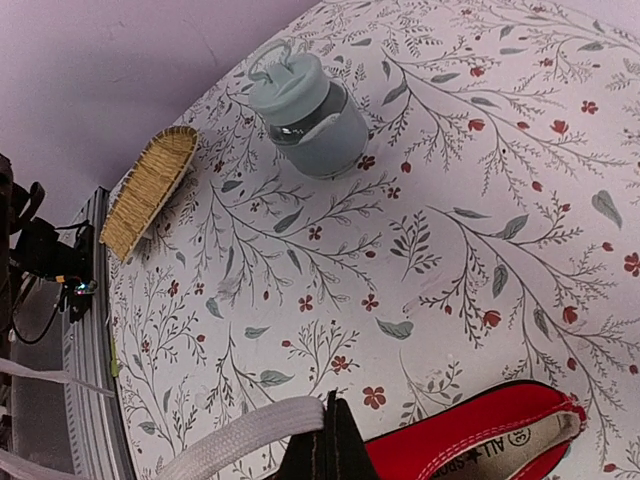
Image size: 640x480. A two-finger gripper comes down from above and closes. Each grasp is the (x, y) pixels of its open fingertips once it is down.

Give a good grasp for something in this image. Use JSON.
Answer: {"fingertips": [[252, 122], [333, 64]]}

